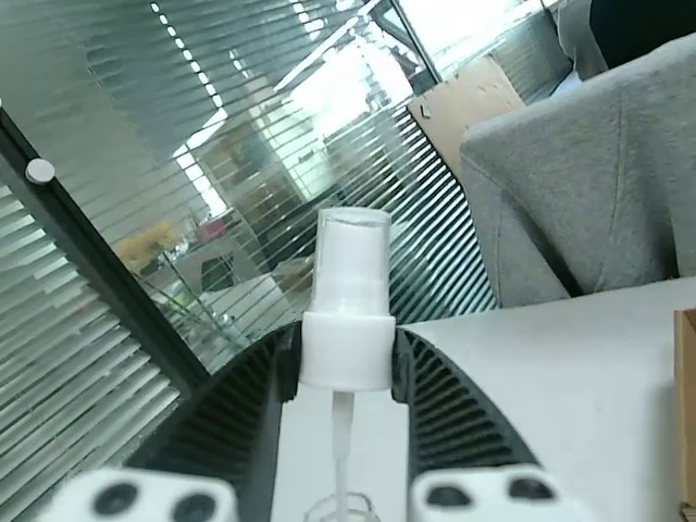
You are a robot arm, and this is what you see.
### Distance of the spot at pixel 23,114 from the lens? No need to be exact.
roughly 62 cm

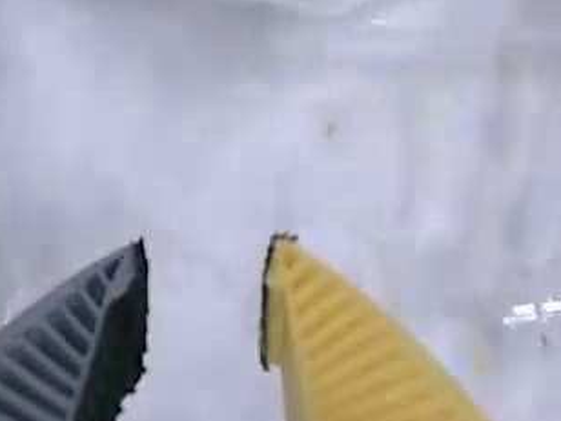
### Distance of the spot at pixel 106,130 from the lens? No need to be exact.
roughly 18 cm

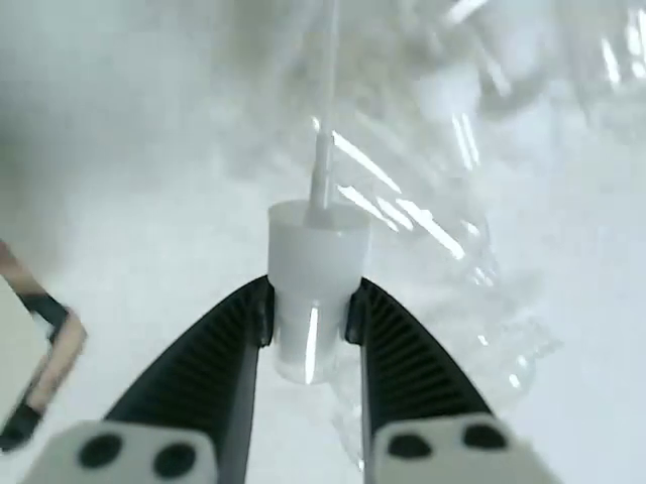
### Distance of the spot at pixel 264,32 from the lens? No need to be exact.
roughly 17 cm

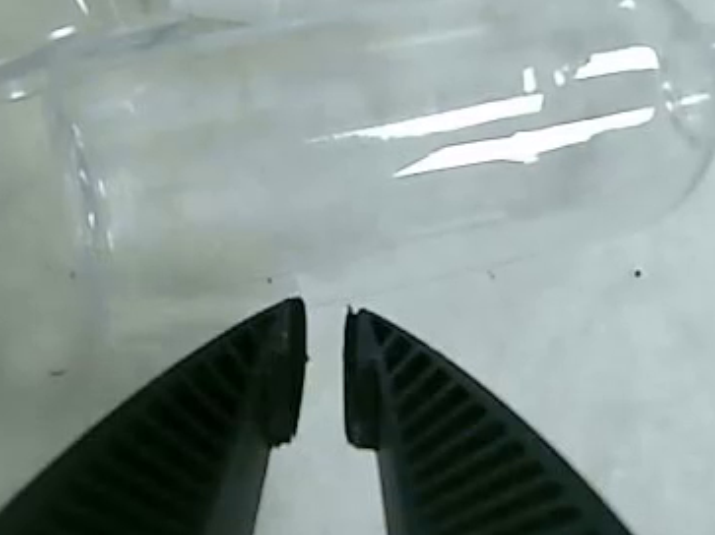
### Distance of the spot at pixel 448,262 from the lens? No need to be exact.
roughly 18 cm

